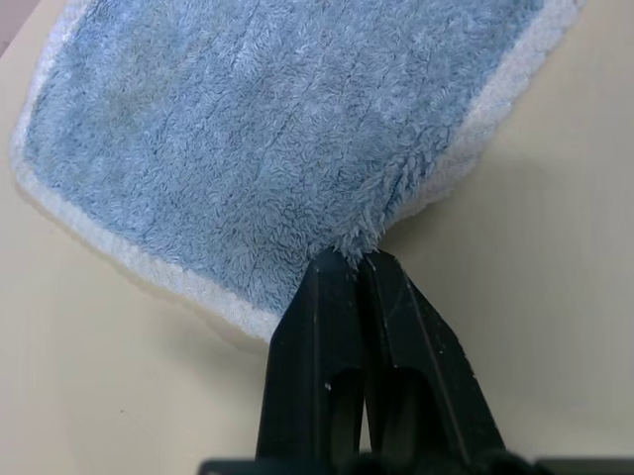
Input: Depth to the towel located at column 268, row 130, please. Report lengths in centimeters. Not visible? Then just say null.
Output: 11.7 centimetres
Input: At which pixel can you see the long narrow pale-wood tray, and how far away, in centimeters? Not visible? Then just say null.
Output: null
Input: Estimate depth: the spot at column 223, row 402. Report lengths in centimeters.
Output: 11.3 centimetres
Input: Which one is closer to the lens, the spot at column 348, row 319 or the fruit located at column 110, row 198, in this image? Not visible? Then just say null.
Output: null
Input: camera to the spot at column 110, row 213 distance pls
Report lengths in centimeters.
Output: 14.2 centimetres
